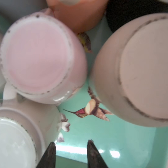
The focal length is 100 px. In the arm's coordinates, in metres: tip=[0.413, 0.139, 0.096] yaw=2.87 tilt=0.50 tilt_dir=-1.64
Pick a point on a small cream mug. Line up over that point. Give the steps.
Small cream mug: at (4, 147)
Where the gripper would land: (77, 122)
Error right in the image ~ -0.063 m
Error up in the image ~ -0.001 m
Image right, in the arm's axes = (cos(yaw), sin(yaw)) = (cos(2.87), sin(2.87)) = (-0.963, 0.268)
Image up, in the arm's axes = (-sin(yaw), cos(yaw)) = (-0.268, -0.963)
Move = error right * image right + error up * image up = -0.063 * (-0.963, 0.268) + (-0.001) * (-0.268, -0.963) = (0.061, -0.016) m
New position = tip + move = (0.413, 0.139) + (0.061, -0.016) = (0.474, 0.123) m
Length of the move = sqrt(0.061**2 + (-0.016)**2) = 0.063 m
Lined up before moving (within 0.02 m)? 0.063 >= 0.02, so no
